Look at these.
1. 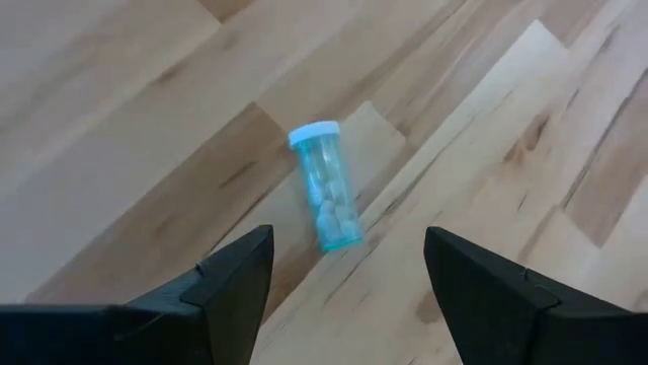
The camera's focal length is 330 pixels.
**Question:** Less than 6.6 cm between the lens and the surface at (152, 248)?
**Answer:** no

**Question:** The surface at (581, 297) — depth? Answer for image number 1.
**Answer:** 6.3 cm

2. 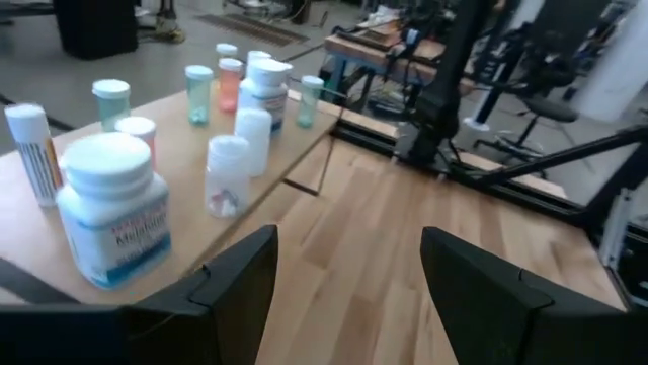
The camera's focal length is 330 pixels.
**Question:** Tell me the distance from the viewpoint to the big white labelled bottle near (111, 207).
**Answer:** 16.7 cm

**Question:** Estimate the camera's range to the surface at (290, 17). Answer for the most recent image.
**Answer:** 558.7 cm

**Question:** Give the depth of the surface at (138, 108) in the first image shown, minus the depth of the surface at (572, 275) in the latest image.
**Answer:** -37.2 cm

